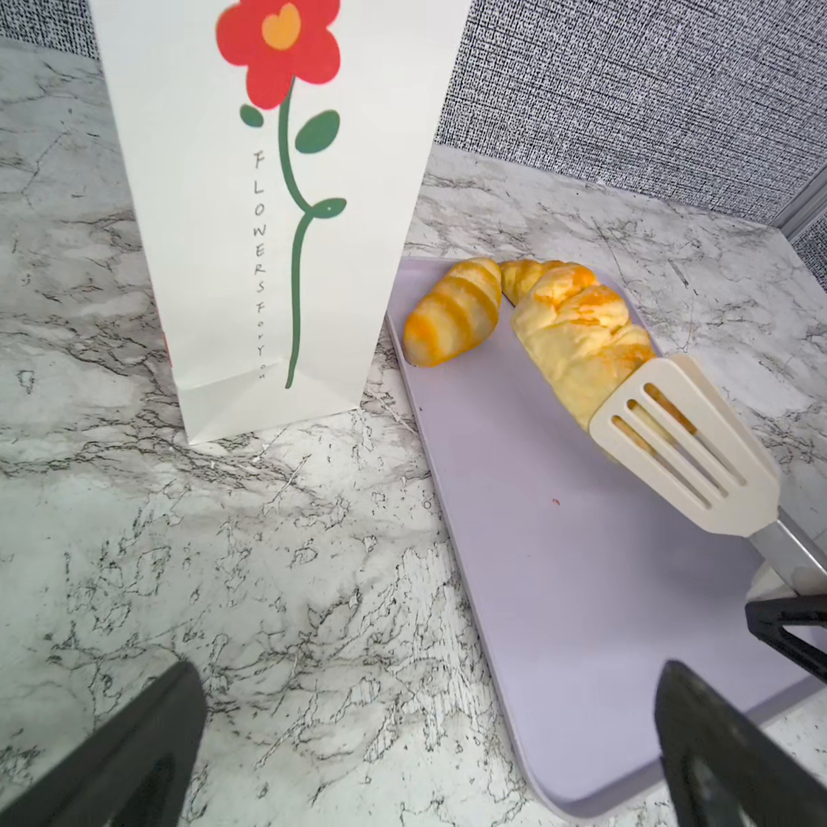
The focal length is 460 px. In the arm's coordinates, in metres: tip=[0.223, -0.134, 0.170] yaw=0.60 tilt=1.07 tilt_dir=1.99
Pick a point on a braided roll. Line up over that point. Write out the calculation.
Braided roll: pixel (582, 335)
Spot straight below the gripper: (316, 725)
Error right in the picture ≈ 0.105 m
Error up in the picture ≈ 0.160 m
Picture right, in the arm's axes = (cos(yaw), sin(yaw)) = (cos(0.60), sin(0.60)) = (0.825, 0.565)
Picture up, in the arm's axes = (-sin(yaw), cos(yaw)) = (-0.565, 0.825)
Move = error right × picture right + error up × picture up = 0.105 × (0.825, 0.565) + 0.160 × (-0.565, 0.825) = (-0.004, 0.191) m
New position = tip + move = (0.223, -0.134) + (-0.004, 0.191) = (0.219, 0.057) m
Distance to move = √((-0.004)² + 0.191²) = 0.191 m
Lined up before moving (within 0.02 m)? 0.191 ≥ 0.02, so no
